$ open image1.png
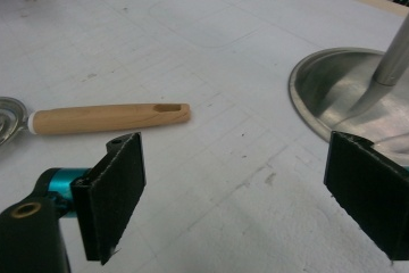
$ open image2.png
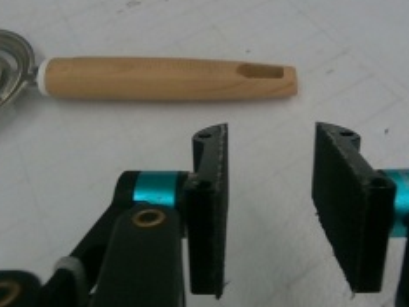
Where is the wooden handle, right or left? left
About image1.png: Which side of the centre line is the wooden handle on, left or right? left
